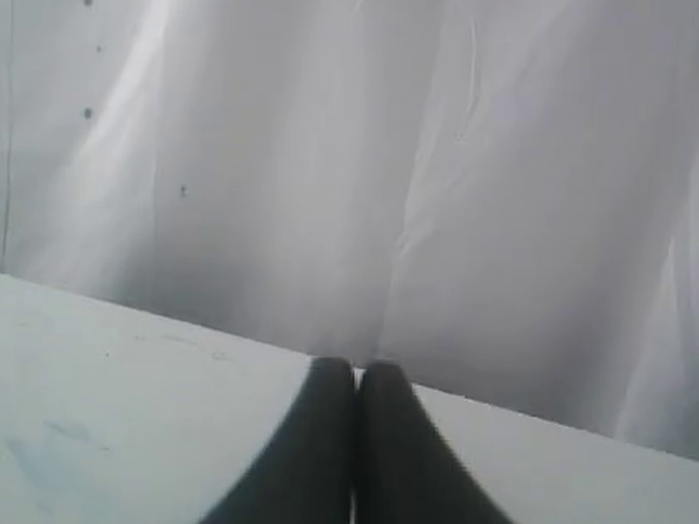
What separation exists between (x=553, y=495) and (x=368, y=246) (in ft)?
0.87

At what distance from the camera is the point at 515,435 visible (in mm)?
698

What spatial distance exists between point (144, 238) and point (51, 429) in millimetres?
237

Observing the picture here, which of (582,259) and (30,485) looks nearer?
(30,485)

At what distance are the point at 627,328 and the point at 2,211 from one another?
61.1 cm

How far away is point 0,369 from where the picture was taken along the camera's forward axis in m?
0.65

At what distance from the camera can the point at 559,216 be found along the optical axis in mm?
715

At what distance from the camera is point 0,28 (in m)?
0.73

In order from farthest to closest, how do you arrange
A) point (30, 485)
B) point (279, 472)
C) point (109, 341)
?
point (109, 341), point (30, 485), point (279, 472)

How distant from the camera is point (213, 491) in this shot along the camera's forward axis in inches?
23.06

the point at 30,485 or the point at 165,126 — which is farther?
the point at 165,126

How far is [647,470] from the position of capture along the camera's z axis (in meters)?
0.69

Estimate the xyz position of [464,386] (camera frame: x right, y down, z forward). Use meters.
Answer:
(0.113, 0.122, 0.813)

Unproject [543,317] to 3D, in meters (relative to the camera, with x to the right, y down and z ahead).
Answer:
(0.181, 0.051, 0.764)

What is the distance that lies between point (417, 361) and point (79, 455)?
339 millimetres

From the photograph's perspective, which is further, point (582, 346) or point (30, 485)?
point (582, 346)

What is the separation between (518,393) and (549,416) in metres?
0.04

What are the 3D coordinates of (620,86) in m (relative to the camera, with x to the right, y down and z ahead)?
(0.221, -0.143, 0.654)

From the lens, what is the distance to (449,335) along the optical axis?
31.08 inches

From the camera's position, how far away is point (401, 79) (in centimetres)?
68.2

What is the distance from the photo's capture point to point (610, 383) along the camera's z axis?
0.78 meters

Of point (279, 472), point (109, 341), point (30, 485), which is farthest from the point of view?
point (109, 341)

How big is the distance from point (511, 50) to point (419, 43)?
0.08 meters
